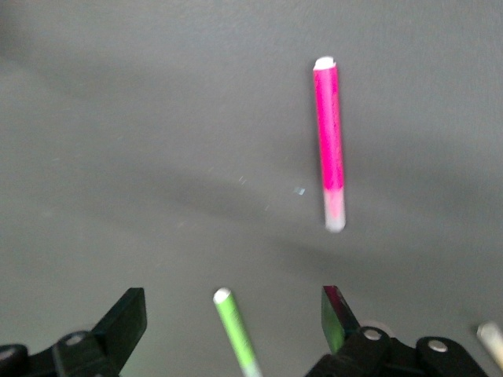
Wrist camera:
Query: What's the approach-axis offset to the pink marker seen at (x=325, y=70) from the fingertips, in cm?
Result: 6.0 centimeters
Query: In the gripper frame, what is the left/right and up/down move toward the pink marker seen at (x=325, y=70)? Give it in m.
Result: right by 0.060 meters, then up by 0.142 meters
